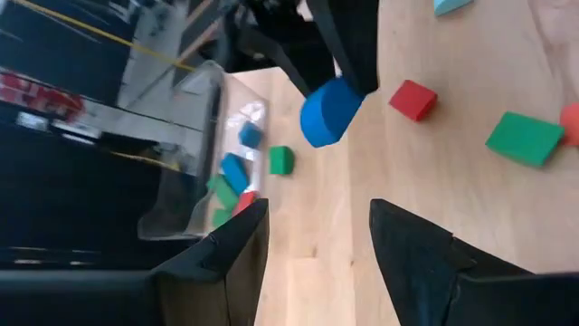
Confirm or deny: the blue half-round block seen at (330, 107) is wider than 0.06 m. Format: JSON -> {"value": false}
What's the distance from my viewpoint to the small red block seen at (412, 100)? (Unit: m) No need to be exact. Format: JSON -> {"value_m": 0.28}
Now determine: the green block seen at (523, 139) or the blue half-round block seen at (330, 107), which is farther from the camera? Format: JSON -> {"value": "green block"}
